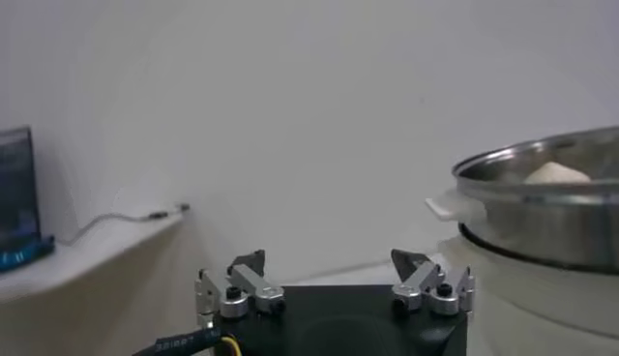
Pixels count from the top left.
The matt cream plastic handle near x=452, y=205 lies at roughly 13.1 in from the camera.
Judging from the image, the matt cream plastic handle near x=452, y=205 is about 2.3 in long.
